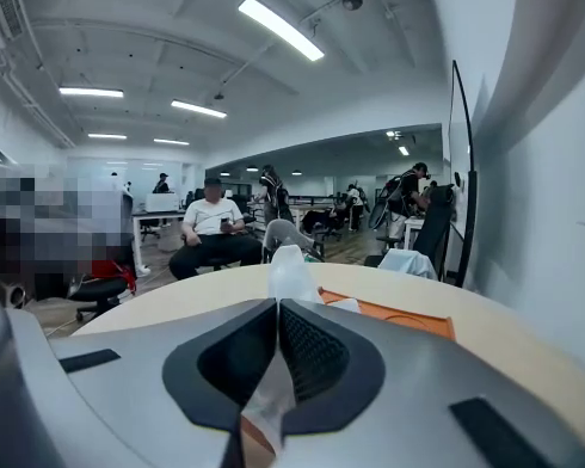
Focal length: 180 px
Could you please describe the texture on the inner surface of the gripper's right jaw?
It has a dark, textured surface with a fine grid-like pattern.
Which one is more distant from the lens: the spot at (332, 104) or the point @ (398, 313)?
spot at (332, 104)
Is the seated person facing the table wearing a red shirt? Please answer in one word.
No
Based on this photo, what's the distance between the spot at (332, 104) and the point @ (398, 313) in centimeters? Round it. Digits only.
355
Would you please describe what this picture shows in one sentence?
A gripper is held over a light-coloured round-edged table with a white object and an orange tray-like item on it, in a large room where several people are sitting or standing in the background.
